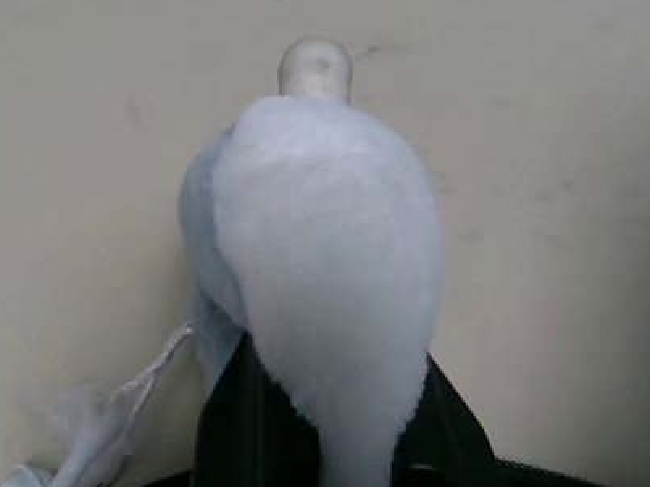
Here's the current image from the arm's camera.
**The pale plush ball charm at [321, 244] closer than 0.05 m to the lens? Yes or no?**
no

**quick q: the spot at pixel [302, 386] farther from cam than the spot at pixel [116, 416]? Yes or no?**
no

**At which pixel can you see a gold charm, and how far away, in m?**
not in this picture

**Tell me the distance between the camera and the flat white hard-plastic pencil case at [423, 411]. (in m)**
can't see any flat white hard-plastic pencil case

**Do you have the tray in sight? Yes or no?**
no

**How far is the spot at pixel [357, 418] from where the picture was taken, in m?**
0.09

